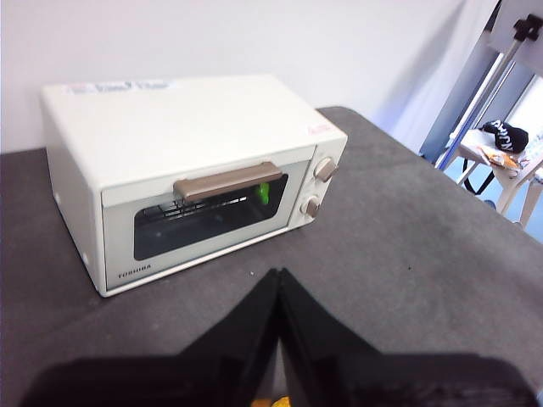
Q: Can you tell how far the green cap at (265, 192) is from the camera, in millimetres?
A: Estimated at 558 mm.
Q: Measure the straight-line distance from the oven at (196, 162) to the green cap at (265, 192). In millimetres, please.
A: About 151 mm.
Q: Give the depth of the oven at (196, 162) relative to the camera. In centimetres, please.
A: 43.0 cm from the camera.
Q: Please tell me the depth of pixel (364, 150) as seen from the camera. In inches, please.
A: That's 38.9 in.
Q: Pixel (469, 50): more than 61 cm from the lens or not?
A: yes
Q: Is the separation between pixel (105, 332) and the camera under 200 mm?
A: no
